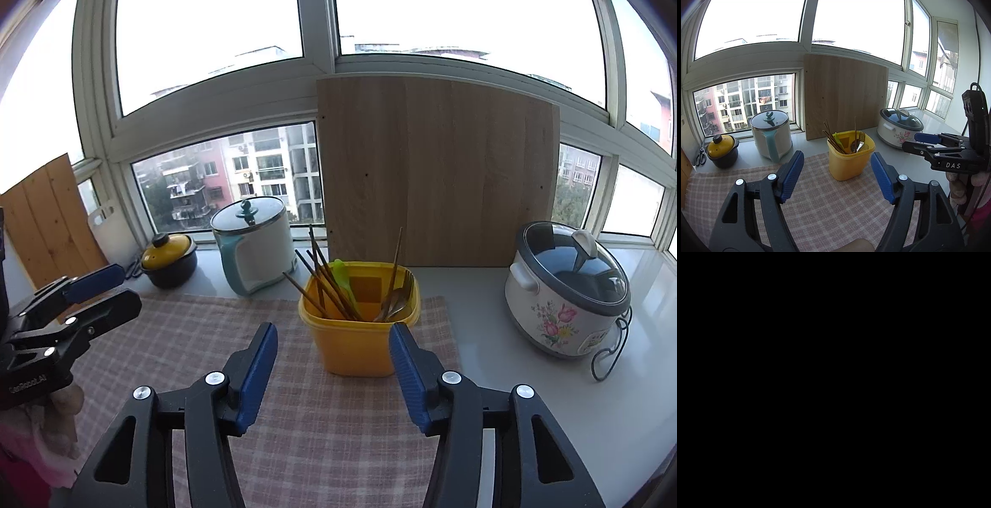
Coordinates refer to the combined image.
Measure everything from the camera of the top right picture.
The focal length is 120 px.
Of the pink checked cloth at [826, 203] and the floral cooker at [898, 126], the more distant from the viewpoint is the floral cooker.
The camera sees the fork at [861, 138] at a depth of 0.428 meters.
Along the camera's viewing axis, the surface at [916, 84] is 1.105 meters out.
Seen from the camera, the wooden board at [844, 92] lies at a depth of 0.592 meters.
The yellow plastic holder at [849, 160] lies at roughly 0.323 meters from the camera.
